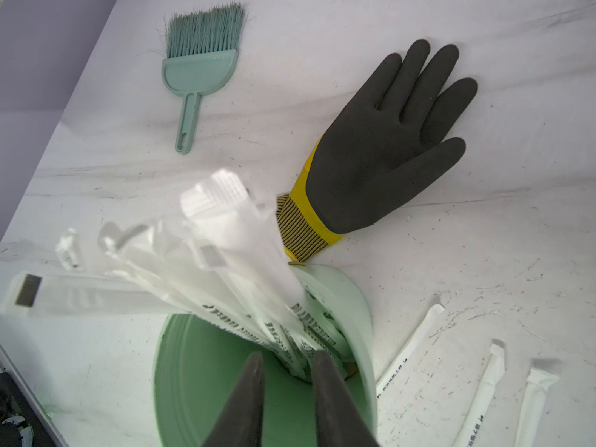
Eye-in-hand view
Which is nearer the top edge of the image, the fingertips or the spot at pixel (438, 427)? The fingertips.
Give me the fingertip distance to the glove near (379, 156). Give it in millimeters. Roughly 203 millimeters.
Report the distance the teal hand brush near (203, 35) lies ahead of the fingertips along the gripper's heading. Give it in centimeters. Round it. Roughly 36 centimeters.
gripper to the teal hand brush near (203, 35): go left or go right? Left.
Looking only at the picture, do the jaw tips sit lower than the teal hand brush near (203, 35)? Yes.
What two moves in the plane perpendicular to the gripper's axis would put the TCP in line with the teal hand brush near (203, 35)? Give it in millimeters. Left by 117 millimeters, up by 145 millimeters.
